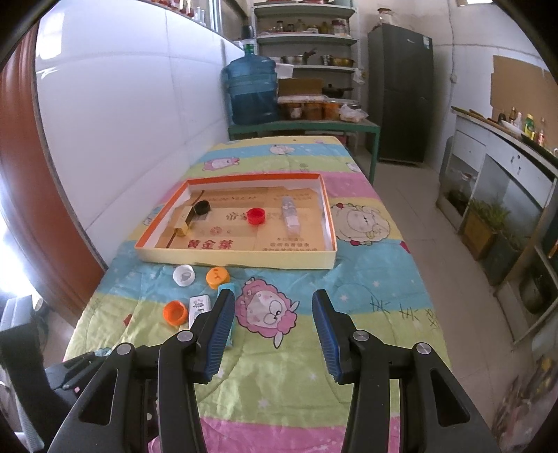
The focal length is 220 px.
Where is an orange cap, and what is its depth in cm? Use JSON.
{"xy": [218, 276], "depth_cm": 26.3}
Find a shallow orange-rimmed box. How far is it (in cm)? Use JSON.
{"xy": [293, 258], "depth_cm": 26.3}
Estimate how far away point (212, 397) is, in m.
0.158
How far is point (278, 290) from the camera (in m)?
0.254
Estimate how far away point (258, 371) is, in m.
0.179
